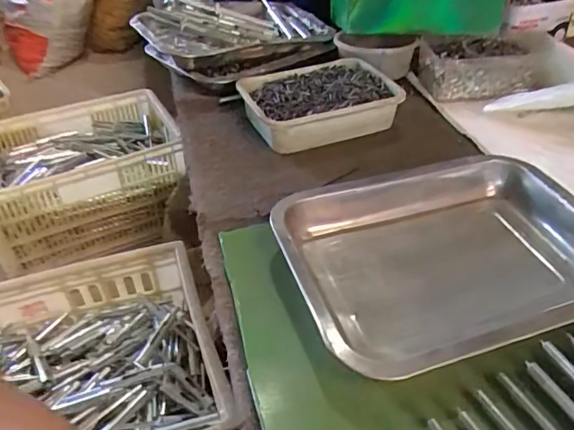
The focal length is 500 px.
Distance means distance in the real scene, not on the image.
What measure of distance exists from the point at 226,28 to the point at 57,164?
2.081 feet

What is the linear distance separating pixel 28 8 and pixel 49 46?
0.482 ft

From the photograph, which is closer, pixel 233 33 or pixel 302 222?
pixel 302 222

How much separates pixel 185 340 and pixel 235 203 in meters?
0.384

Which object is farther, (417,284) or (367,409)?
(417,284)

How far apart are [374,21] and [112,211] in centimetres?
75.6

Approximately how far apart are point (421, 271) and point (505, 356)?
99 mm

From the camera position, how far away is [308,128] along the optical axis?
55.1 centimetres

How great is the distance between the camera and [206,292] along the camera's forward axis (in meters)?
1.167

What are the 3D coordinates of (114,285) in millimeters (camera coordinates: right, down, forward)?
(-286, 118, 840)

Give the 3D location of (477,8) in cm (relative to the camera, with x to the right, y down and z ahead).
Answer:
(26.7, -29.1, 69.7)

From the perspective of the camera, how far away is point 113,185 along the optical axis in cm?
113.9

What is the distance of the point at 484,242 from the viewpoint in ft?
1.436

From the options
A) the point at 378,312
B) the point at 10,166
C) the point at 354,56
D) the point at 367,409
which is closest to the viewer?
the point at 367,409

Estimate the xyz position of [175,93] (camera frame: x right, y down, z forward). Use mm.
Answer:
(-146, -160, 666)

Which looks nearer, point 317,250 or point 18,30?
point 317,250

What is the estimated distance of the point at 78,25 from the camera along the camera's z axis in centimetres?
186.6

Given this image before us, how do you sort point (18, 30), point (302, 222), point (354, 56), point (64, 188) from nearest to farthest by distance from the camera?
point (302, 222) → point (354, 56) → point (64, 188) → point (18, 30)

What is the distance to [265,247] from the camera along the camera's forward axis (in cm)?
43.0

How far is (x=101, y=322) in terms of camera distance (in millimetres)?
828

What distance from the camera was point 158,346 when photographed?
0.789 m

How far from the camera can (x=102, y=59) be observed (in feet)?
6.303

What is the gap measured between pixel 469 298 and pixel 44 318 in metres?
0.697
